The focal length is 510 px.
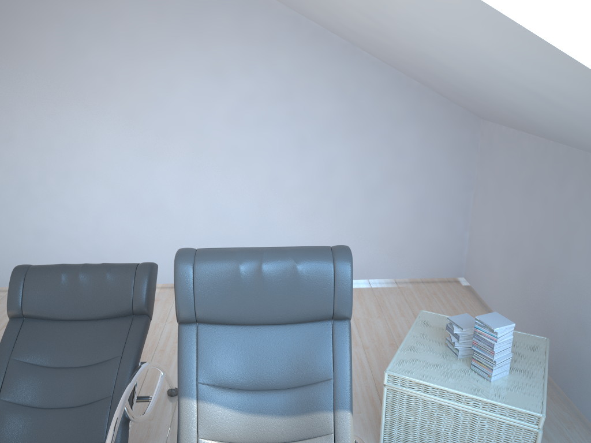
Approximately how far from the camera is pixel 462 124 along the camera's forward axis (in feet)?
14.2

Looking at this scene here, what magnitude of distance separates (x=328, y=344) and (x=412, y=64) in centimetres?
201

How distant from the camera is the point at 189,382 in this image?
1988mm

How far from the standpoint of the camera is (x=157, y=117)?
4179 millimetres

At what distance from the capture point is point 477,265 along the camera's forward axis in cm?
445

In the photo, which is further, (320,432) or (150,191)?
(150,191)

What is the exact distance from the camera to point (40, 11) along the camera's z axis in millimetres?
3887

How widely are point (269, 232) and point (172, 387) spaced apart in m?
1.76

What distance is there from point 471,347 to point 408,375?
40cm

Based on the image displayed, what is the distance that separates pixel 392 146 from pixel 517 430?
2571mm

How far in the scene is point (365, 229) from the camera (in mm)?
4574

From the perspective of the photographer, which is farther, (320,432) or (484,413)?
(484,413)

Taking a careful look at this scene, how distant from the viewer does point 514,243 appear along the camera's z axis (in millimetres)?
3771

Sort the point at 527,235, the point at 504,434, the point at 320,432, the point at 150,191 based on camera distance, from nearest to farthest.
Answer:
the point at 320,432 < the point at 504,434 < the point at 527,235 < the point at 150,191

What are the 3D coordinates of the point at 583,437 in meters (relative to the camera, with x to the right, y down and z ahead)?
(1.60, 1.20, 2.85)

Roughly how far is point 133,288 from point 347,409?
4.31 ft

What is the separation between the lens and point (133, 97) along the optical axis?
4118 mm

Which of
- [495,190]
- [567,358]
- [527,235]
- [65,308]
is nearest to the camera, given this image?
[65,308]

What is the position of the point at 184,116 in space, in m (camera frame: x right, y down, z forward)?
(-0.91, -0.86, 4.19)

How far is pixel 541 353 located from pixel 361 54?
2.58 meters

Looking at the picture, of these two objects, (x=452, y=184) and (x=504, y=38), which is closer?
(x=504, y=38)

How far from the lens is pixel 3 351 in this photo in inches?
98.1

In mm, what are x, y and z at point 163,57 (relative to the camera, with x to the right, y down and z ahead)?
(-1040, -1294, 4035)
